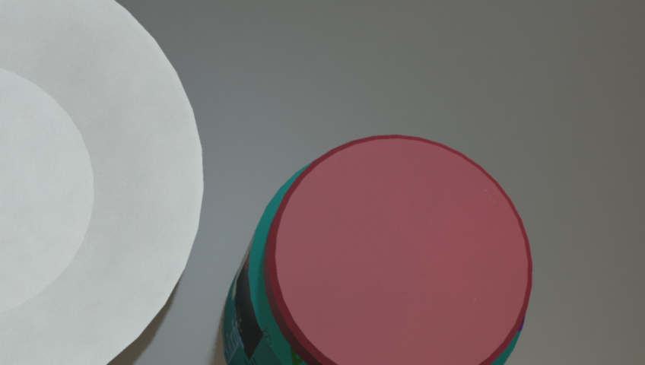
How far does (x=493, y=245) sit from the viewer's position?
0.59 metres

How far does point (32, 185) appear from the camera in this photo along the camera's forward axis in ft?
2.20

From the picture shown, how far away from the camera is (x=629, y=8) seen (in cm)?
73.5

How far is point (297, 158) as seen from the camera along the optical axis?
2.274 feet

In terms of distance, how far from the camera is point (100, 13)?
0.68 meters

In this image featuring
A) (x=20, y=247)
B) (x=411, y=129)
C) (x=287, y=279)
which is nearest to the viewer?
(x=287, y=279)

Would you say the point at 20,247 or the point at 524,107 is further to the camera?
the point at 524,107

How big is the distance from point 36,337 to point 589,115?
0.22m

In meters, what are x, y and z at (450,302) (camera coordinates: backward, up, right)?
(-0.581, -0.036, 0.039)

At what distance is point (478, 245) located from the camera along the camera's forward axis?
23.15 inches

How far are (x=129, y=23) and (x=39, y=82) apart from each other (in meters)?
0.04

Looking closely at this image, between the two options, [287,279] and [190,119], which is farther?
[190,119]

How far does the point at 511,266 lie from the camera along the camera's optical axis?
58.8cm

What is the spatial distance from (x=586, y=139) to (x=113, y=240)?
18.1 centimetres

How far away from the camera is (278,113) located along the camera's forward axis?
2.288 ft

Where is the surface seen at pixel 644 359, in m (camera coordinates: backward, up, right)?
(-0.690, -0.063, 0.116)

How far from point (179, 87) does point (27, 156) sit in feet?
0.19
